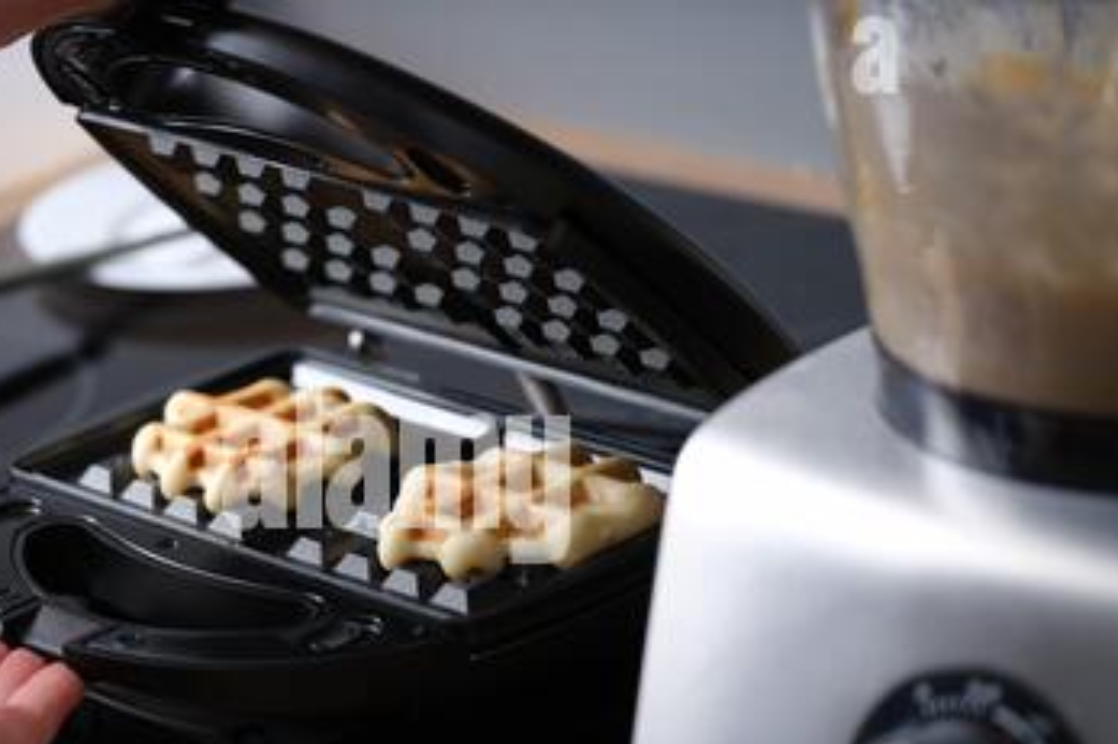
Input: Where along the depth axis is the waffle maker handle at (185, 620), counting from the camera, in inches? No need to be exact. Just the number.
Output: 51
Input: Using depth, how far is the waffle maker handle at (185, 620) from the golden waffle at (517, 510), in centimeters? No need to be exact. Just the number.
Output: 12
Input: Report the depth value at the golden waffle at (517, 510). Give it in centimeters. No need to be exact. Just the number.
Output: 127
